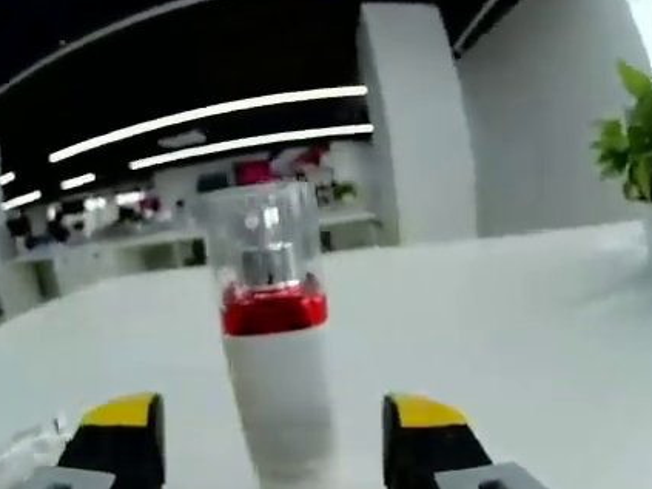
How much farther from the viewer is the surface at column 512, row 420 than the surface at column 302, row 318? -> About 8 centimeters.
Along the viewing direction, how far away is the surface at column 84, row 184? -> About 354 centimeters.
Which is at a greater distance from the camera, the red-banded bottle at pixel column 278, row 381 or the surface at column 389, row 187? -> The surface at column 389, row 187.
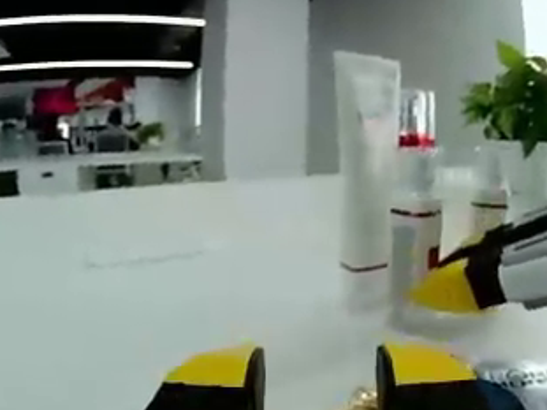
How much farther from the viewer is the surface at column 145, row 62 than the surface at column 474, row 354? -> About 413 centimeters.
Along the viewing direction, how far away is the surface at column 525, row 247? -> About 15 centimeters.
Which is at a greater distance from the camera, the surface at column 544, row 62 or the surface at column 37, row 366? -> The surface at column 544, row 62.
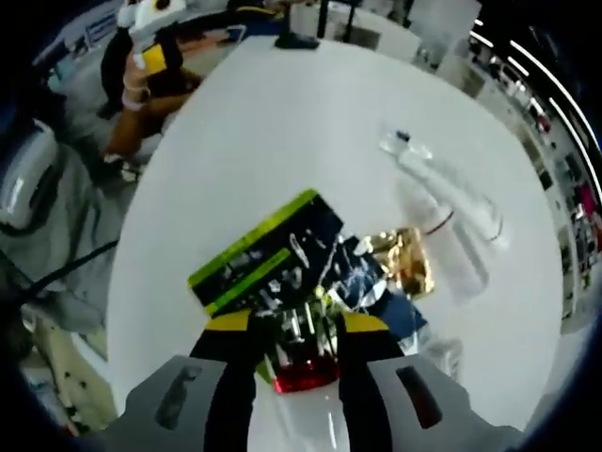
How much farther from the viewer is the surface at column 280, row 159 than the green-and-black tray at pixel column 246, row 267? -> About 4 centimeters.
Along the viewing direction, how far away is the surface at column 345, row 217? -> About 16 centimeters.
Which is at a greater distance from the camera, the surface at column 446, row 143 or the surface at column 180, row 163? -> The surface at column 446, row 143.
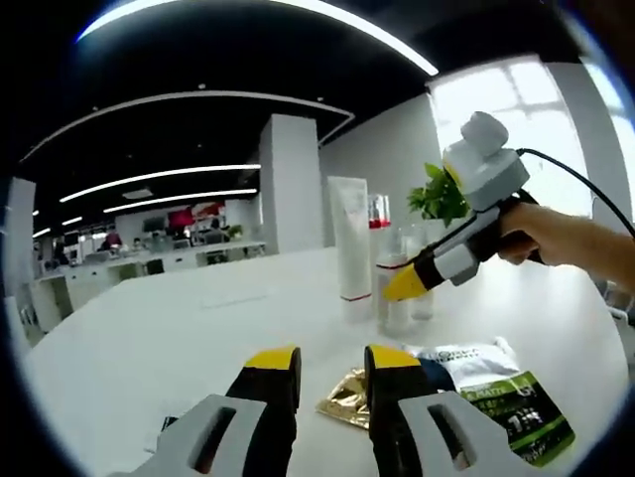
Along the viewing direction, how far away is the table at pixel column 198, row 328? -> About 24 centimeters.
Which is at a greater distance from the camera, the surface at column 308, row 237 or the surface at column 220, row 378? -> The surface at column 308, row 237.
